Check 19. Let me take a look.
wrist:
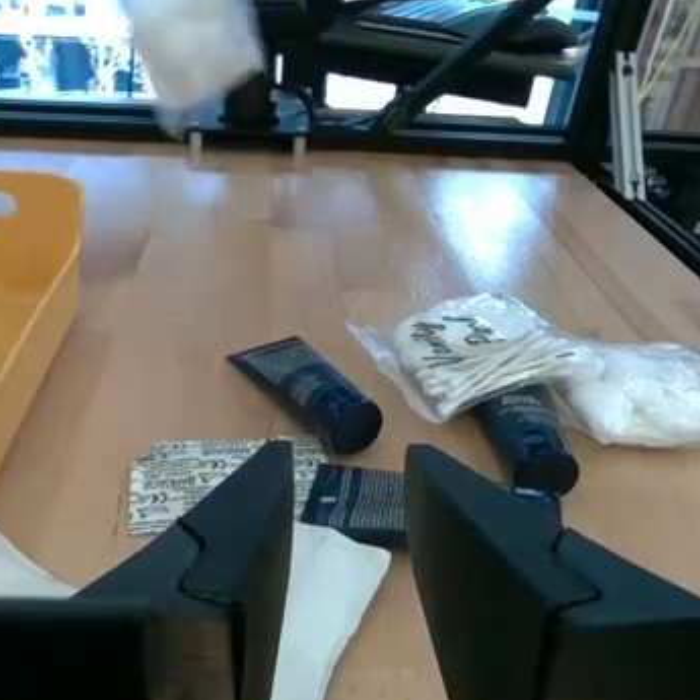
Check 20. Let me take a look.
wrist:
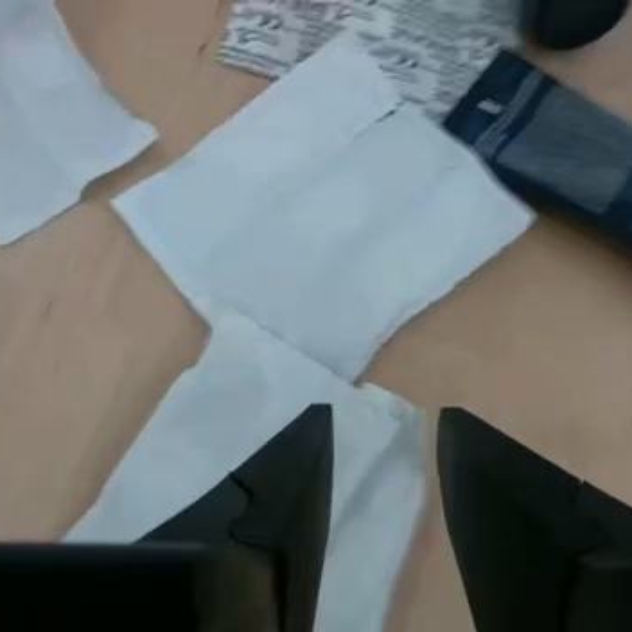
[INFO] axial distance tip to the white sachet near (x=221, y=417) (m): 0.040
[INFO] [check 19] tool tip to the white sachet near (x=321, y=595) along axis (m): 0.103
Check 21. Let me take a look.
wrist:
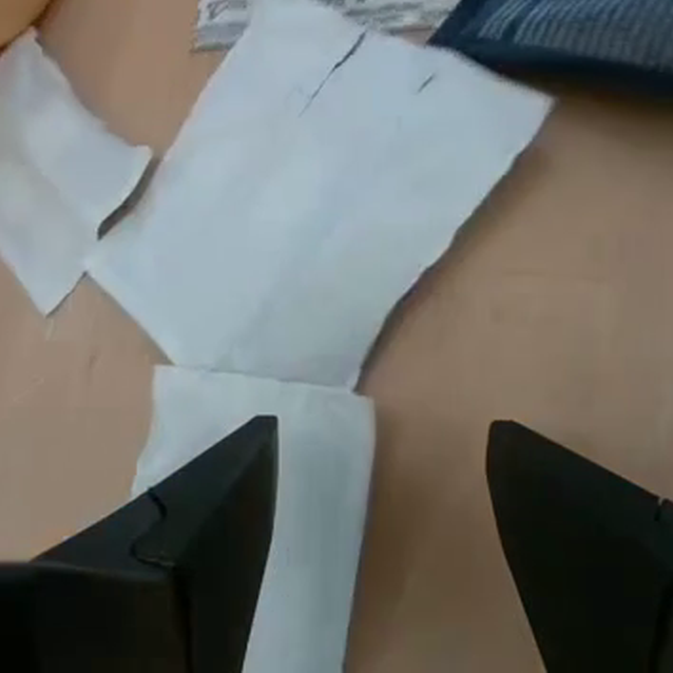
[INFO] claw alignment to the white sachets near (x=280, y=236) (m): 0.021 left, 0.028 up
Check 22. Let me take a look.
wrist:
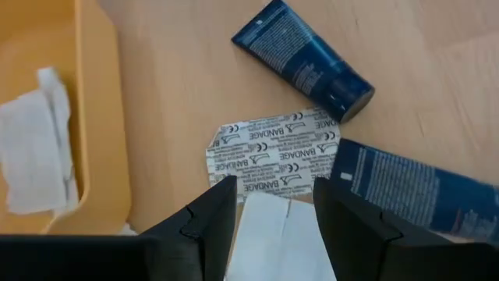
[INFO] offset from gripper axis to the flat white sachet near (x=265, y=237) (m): 0.002 left, 0.055 down
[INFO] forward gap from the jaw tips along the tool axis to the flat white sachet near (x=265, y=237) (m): 0.032
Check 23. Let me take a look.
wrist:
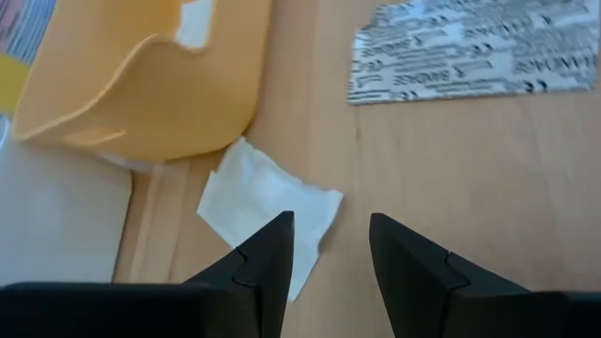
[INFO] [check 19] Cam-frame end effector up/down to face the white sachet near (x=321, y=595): down
